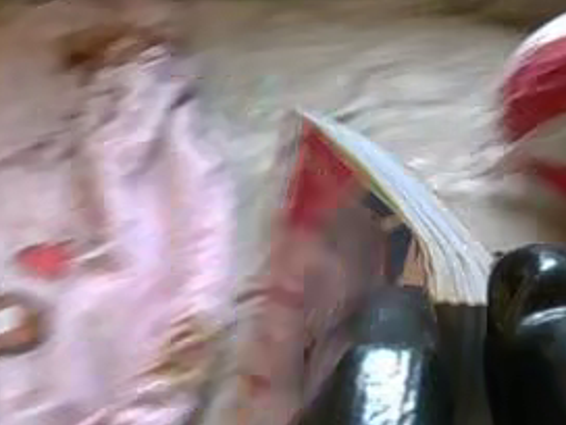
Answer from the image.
the spot at pixel (82, 403) observed depth: 23.4 in
front-most of the spot at pixel (327, 71), the spot at pixel (517, 128): The spot at pixel (517, 128)
closer one (the spot at pixel (223, 194), the spot at pixel (123, 323)): The spot at pixel (123, 323)
depth reading for the spot at pixel (109, 169): 33.3 in
camera depth of the spot at pixel (98, 71): 40.5 in
point-to-point distance the spot at pixel (109, 169)–the spot at pixel (82, 403): 11.9 in
